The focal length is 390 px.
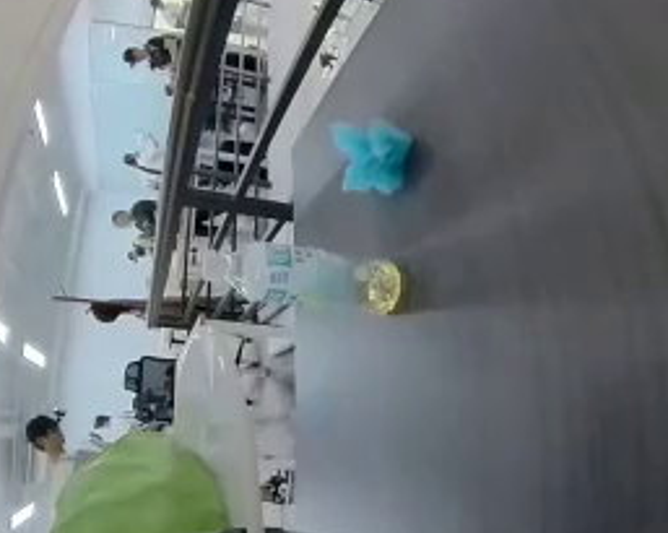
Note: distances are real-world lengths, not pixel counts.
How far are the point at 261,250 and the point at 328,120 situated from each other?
0.380 meters

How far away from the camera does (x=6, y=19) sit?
8.572 ft

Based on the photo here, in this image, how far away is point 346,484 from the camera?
42.7 cm

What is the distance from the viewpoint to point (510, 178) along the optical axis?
0.313 metres

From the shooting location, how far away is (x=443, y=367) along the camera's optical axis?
34.0cm

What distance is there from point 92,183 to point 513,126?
198.27 inches

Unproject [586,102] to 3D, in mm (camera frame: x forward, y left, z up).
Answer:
(258, -176, 117)

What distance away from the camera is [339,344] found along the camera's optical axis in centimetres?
51.0

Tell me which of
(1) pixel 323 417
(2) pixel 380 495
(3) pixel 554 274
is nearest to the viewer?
(3) pixel 554 274

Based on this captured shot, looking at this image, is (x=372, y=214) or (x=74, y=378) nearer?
(x=372, y=214)

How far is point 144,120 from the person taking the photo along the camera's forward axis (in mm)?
4297

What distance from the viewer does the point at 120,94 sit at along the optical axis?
13.934 ft

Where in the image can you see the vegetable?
(139, 500)

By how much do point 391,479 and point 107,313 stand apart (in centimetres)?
262.2

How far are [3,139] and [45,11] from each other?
1.599 meters

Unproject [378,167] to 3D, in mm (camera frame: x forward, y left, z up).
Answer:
(435, -49, 107)

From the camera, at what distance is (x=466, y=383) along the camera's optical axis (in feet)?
1.025

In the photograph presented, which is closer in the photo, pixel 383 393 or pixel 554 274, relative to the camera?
pixel 554 274
